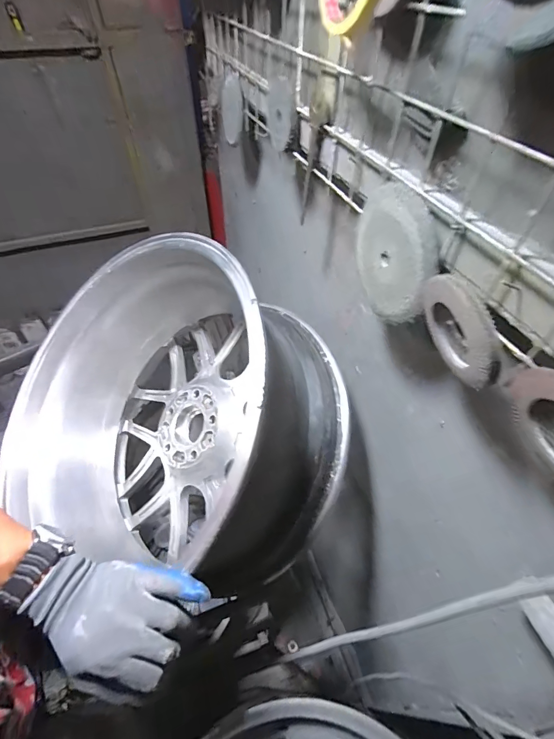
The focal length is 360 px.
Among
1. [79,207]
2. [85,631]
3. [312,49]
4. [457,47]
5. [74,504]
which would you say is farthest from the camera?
[79,207]

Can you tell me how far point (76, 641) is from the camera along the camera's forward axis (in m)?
0.311

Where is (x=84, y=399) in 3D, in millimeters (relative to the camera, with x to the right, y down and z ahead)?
(-348, 54, 648)

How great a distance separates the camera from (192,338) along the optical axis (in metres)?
0.842

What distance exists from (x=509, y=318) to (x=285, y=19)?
0.479 meters

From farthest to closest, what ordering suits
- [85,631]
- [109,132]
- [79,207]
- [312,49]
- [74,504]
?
1. [79,207]
2. [109,132]
3. [74,504]
4. [312,49]
5. [85,631]

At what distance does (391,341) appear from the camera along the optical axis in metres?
0.481

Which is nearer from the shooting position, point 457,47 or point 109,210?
point 457,47

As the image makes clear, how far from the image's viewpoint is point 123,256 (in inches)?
22.65

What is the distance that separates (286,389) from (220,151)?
748mm

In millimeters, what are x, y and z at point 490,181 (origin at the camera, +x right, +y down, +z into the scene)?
(153, -135, 258)

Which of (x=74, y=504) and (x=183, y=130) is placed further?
(x=183, y=130)

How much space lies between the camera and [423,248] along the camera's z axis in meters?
0.306

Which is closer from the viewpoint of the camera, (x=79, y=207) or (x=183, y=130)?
(x=183, y=130)

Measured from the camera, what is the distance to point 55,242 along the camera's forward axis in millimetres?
1321

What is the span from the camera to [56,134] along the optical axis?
49.83 inches

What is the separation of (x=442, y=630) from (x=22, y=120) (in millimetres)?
1739

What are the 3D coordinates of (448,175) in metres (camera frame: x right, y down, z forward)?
(0.142, -0.161, 0.297)

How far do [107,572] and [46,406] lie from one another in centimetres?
36.1

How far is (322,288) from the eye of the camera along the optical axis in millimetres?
666

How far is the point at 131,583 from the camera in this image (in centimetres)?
32.8

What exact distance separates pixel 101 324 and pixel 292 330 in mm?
330

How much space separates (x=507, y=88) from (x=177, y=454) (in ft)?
1.911
